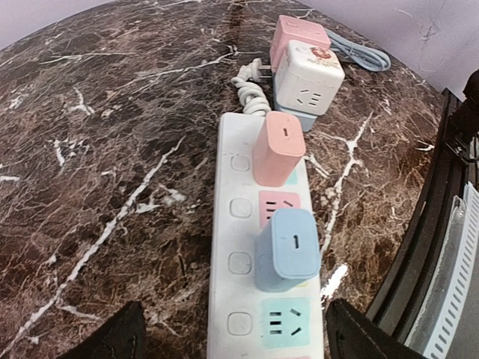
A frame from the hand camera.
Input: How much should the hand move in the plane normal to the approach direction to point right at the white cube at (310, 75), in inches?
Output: Move the gripper 2.7 in right and 3.5 in up.
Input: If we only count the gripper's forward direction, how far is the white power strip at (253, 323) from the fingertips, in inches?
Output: Close to 1.4 in.
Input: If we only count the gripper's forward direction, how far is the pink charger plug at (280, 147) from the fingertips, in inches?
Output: Close to 4.0 in.
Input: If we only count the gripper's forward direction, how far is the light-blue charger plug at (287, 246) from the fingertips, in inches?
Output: Close to 1.8 in.
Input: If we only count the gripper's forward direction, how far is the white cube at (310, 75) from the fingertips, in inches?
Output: Close to 7.0 in.
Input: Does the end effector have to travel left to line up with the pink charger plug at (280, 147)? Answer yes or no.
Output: no
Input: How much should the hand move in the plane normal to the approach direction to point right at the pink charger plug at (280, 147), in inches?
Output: Go 1.1 in right and 1.5 in up.
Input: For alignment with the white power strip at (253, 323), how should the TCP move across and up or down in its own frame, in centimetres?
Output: You'd move 1.0 cm right and 5.7 cm down.
